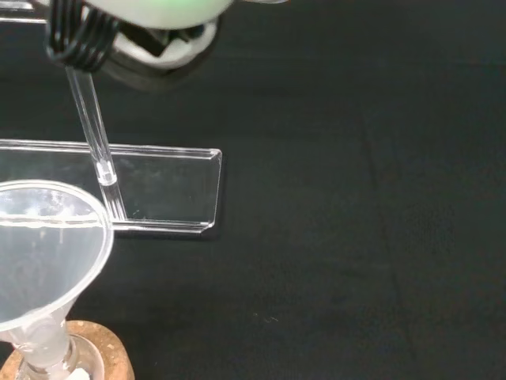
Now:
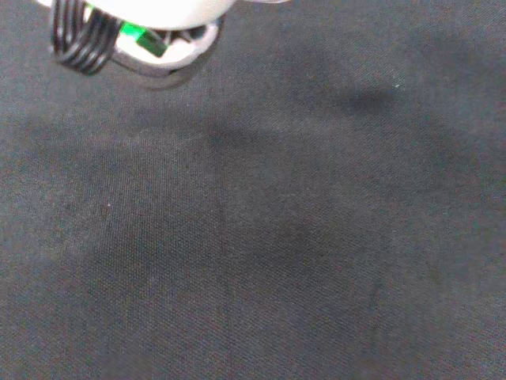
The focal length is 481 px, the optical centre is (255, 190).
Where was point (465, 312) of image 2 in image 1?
out of view
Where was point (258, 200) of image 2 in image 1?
[420, 291]
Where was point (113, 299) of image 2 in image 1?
[364, 322]
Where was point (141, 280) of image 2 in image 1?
[374, 317]
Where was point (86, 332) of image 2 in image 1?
[355, 334]
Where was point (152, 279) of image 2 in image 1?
[379, 317]
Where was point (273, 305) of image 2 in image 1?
[431, 334]
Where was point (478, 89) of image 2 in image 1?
out of view
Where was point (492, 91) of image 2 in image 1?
out of view
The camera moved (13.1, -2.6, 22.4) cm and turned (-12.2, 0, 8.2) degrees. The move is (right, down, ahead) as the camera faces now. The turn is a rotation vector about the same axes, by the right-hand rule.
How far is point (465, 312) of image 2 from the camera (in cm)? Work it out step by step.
Same point in image 1: out of view, so can't triangulate
Depth ≈ 14.1 cm
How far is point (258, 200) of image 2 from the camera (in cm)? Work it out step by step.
Same point in image 1: (420, 291)
Lens distortion: small
Without the rotation = (420, 291) rotated by (12.2, 0, -8.2) degrees = (423, 163)
Disparity in x = 423 - 258 = 165 px
Pixels from centre = 423 - 255 = 168 px
Depth = (focal length · move right - pixels from centre · move ahead) / disparity = (481 · 13.1 - 168 · 22.4) / 165 = (6301.1 - 3763.2) / 165 = 2537.9 / 165 = 15.4 cm
